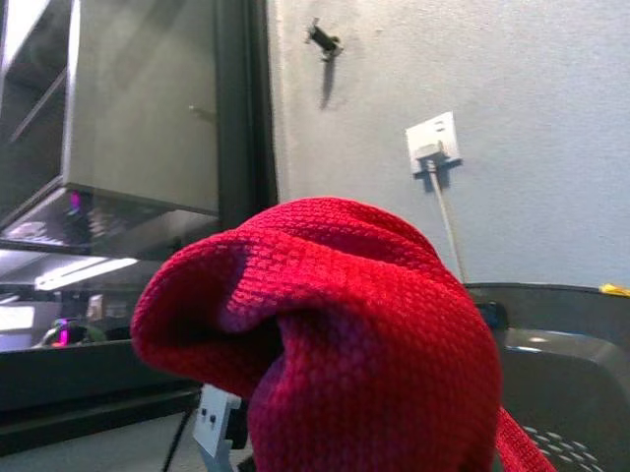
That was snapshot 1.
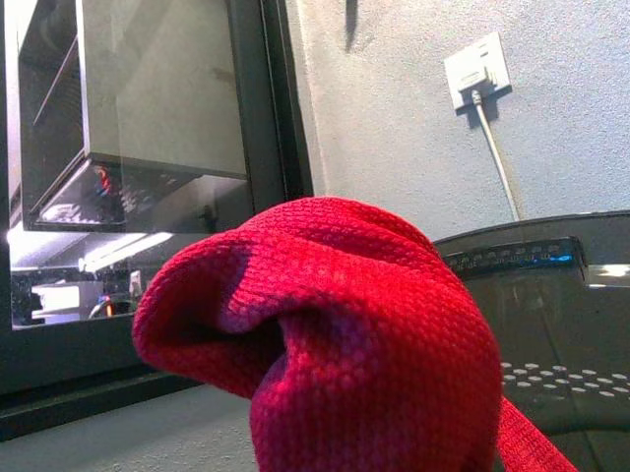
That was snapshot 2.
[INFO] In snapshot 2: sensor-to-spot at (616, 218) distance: 0.36 m
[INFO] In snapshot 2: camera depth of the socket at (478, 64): 0.58 m
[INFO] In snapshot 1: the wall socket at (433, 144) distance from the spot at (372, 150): 0.12 m
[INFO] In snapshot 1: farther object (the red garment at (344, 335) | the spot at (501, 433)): The spot at (501, 433)
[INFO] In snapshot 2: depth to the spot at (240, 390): 0.07 m
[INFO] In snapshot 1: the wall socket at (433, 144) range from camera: 0.65 m
